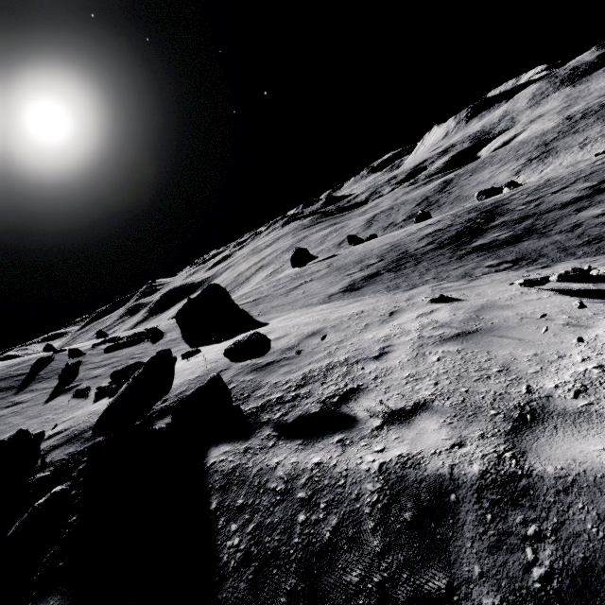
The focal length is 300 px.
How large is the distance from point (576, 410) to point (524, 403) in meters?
0.45

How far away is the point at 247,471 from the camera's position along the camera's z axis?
3.44 metres

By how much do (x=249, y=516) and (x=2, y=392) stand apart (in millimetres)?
15345

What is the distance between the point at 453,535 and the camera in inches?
84.7

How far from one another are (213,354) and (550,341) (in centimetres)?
830

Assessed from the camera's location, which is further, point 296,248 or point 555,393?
point 296,248

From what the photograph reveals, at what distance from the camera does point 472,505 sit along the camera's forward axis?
2.22 metres

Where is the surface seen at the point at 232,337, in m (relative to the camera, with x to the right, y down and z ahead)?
(-2.60, 1.31, 11.17)

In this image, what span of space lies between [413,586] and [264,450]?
2041 millimetres

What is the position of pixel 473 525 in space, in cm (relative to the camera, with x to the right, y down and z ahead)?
(121, 157, 214)

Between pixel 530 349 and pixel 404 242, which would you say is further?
pixel 404 242

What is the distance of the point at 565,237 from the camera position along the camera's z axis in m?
11.8

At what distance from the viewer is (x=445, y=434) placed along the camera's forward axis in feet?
9.53

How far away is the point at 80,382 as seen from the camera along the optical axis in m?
11.7

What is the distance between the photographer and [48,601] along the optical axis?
3240 millimetres

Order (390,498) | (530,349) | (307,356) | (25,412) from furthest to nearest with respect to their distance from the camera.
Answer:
(25,412)
(307,356)
(530,349)
(390,498)

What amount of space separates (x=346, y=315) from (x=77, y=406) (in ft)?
28.6

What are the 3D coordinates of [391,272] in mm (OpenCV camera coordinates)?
(4455, -1485, 15086)

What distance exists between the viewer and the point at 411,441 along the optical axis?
9.68 ft

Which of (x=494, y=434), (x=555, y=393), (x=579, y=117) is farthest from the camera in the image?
(x=579, y=117)

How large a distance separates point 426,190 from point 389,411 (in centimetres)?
8515

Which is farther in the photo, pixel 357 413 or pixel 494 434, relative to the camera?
pixel 357 413

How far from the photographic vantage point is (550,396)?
300 centimetres
